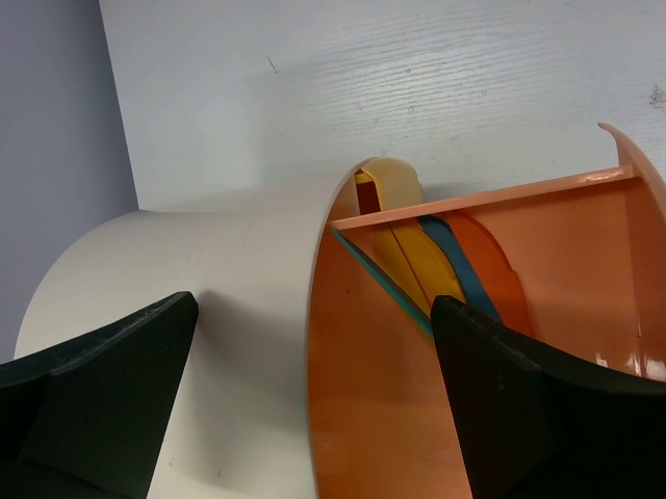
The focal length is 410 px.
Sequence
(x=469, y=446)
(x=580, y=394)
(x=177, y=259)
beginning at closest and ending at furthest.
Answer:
1. (x=580, y=394)
2. (x=469, y=446)
3. (x=177, y=259)

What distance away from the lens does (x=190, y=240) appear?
16.4cm

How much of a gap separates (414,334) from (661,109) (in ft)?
0.806

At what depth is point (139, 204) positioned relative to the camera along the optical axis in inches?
18.09

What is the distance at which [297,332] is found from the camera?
12.5 cm

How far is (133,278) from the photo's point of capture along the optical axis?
0.546 ft

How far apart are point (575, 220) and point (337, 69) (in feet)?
0.848

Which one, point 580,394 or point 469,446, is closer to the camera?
point 580,394

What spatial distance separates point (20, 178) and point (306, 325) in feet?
1.329

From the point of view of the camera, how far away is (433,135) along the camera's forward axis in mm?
326

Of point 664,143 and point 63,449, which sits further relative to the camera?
point 664,143

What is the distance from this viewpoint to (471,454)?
0.368ft

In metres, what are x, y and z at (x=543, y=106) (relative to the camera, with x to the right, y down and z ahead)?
(0.157, -0.109, 0.293)

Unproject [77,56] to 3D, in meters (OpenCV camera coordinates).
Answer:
(-0.275, -0.219, 0.441)

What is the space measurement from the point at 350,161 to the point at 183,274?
0.234 m

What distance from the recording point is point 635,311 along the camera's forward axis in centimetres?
14.3

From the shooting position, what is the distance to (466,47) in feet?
0.993

